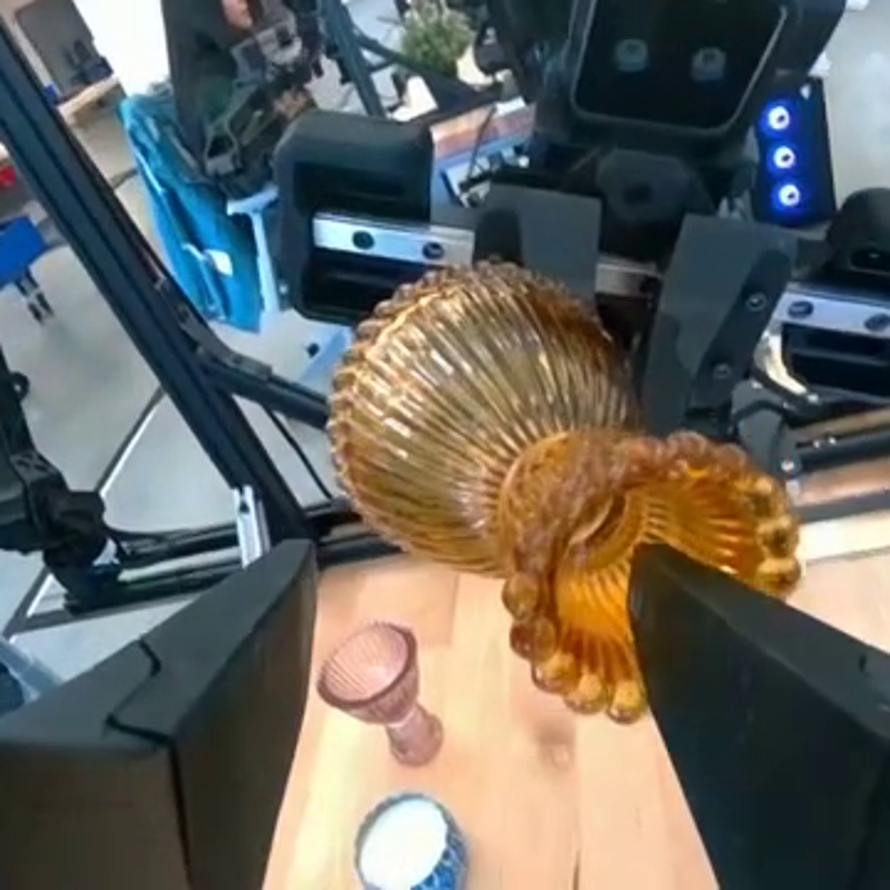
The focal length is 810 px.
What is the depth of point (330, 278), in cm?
24.4
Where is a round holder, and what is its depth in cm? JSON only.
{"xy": [406, 839], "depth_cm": 45.8}
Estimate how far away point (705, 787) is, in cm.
8.6
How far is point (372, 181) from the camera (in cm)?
21.7
